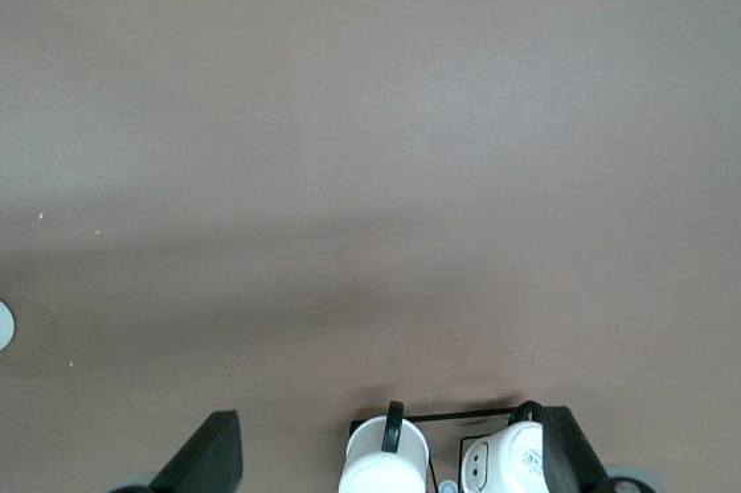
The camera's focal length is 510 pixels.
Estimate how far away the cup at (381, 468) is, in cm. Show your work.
Actual size: about 8.0 cm
Endpoints: (344, 466), (425, 472)
Apparent size = sqrt((425 - 344)^2 + (472 - 466)^2) = 81 px
Depth = focal length * actual size / apparent size = 510 * 8.0 / 81 = 50.4 cm
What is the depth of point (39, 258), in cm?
60.9
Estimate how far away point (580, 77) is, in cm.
59.3
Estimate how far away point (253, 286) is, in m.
0.62
